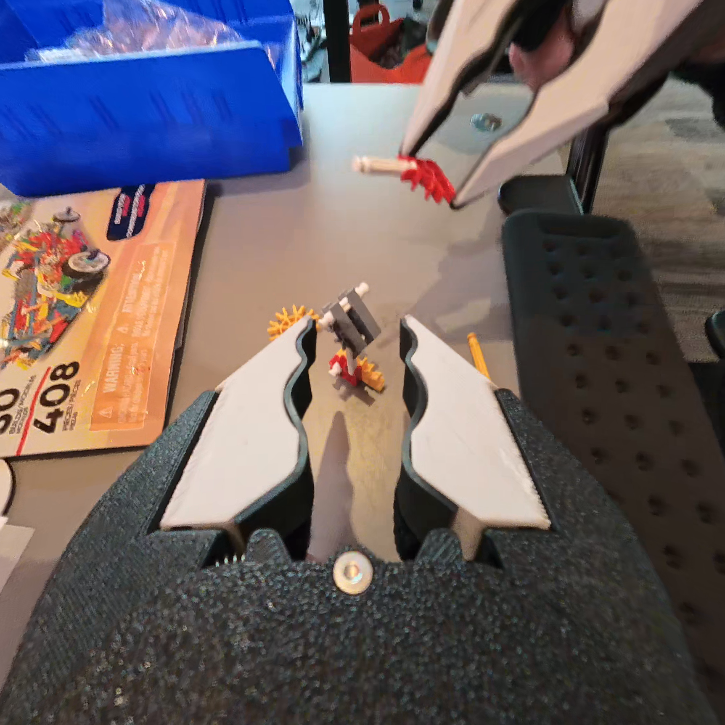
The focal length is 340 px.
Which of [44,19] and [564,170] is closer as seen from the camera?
[564,170]

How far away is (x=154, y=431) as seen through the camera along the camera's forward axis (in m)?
0.210

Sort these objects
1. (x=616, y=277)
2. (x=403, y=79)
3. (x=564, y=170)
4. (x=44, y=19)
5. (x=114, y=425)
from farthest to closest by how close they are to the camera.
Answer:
(x=403, y=79), (x=44, y=19), (x=564, y=170), (x=616, y=277), (x=114, y=425)

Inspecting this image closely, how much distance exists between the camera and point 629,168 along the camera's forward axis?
1433 mm

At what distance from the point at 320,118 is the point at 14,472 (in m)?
0.409

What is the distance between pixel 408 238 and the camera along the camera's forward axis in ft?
0.936

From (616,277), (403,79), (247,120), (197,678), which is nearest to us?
(197,678)

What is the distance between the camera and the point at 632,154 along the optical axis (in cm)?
147.2

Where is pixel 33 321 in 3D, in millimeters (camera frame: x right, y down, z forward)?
(-246, -31, 250)

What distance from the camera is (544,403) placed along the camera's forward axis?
20.1 cm

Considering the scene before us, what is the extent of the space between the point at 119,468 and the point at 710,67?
1.375 feet

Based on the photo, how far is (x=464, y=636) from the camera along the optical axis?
0.149 feet

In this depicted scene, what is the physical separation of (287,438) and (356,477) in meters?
0.133

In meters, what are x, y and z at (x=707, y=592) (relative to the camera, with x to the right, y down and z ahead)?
(0.154, 0.103, 0.155)

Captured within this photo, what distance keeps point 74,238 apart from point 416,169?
0.297 m

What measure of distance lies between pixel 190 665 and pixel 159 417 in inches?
7.92

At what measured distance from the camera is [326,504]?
19.5 centimetres

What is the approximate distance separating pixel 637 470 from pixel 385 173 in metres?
0.196

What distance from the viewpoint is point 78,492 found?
0.658ft

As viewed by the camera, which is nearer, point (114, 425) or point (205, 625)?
point (205, 625)

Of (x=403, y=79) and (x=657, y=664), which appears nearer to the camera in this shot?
(x=657, y=664)

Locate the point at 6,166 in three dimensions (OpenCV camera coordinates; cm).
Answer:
(-31.4, -17.3, 29.2)

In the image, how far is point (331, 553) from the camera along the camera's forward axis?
0.184 m
